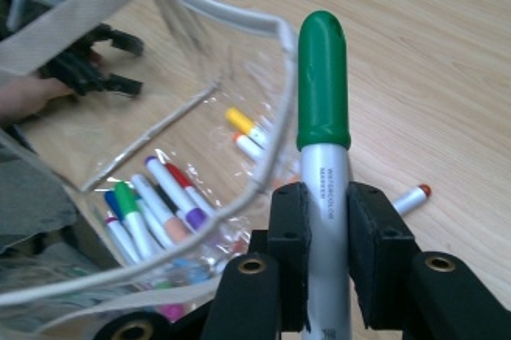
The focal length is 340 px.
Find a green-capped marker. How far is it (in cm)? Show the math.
Location: (322, 45)
Edge pixels: (298, 81), (344, 79)
Size in the image = √((344 - 298)² + (81 - 79)²) = 46 px
True size ≈ 1.6 cm
Depth = focal length · true size / size in the image = 340 · 1.6 / 46 = 11.8 cm
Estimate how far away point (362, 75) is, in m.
0.402
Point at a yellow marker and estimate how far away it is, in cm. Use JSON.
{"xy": [235, 117], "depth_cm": 37.9}
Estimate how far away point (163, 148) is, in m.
0.392
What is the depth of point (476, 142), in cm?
34.0
